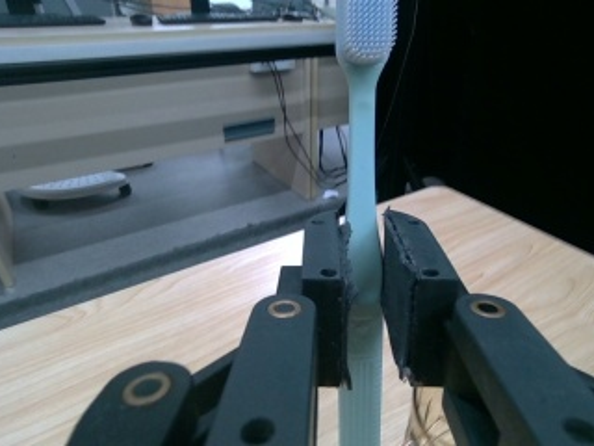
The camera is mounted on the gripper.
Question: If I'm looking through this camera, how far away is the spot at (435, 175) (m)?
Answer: It's roughly 1.556 m from the lens.

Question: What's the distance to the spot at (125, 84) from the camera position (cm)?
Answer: 126.9 cm or so.

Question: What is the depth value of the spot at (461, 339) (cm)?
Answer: The depth is 6.9 cm.

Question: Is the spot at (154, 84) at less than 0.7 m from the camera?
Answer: no

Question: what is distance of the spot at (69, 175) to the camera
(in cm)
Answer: It's about 132.0 cm away.

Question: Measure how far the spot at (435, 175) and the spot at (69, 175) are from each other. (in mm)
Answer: I get 1288 mm.

